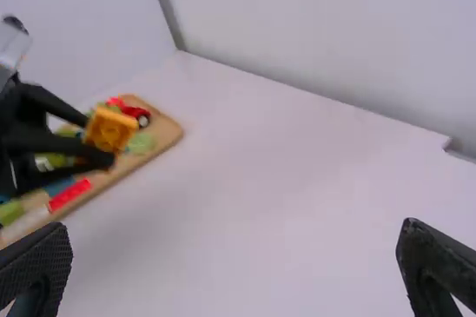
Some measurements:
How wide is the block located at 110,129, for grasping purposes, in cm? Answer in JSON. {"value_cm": 3.1}
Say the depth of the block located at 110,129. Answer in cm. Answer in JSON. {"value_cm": 24.7}
